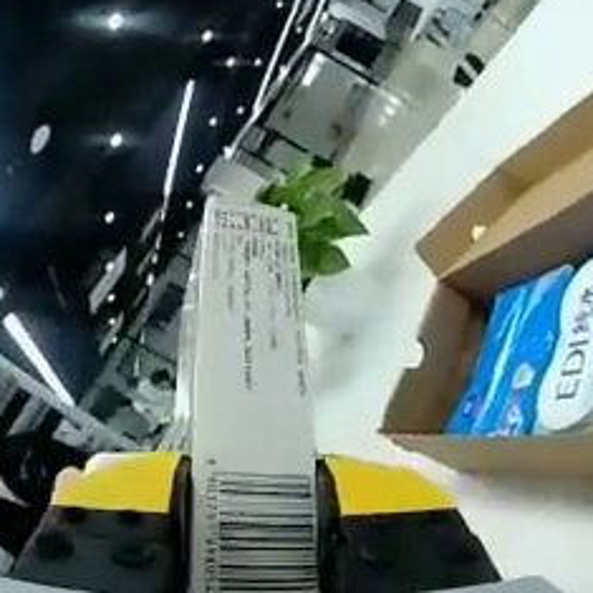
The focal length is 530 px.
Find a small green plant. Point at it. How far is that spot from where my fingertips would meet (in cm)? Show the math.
Where the fingertips would meet: at (283, 438), depth ≈ 12.8 cm
Small green plant: at (311, 190), depth ≈ 96.5 cm
Ahead = object depth - fingertip depth = 96.5 - 12.8 = 83.7 cm
Right of the fingertips ≈ 12.0 cm
Down from the fingertips ≈ -11.2 cm
Straight-line distance = sqrt(ahead^2 + right^2 + down^2) = sqrt(83.7^2 + 12.0^2 + (-11.2)^2) = 85.3 cm
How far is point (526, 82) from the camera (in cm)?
74.2
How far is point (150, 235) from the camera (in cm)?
553.3
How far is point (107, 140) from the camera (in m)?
4.466
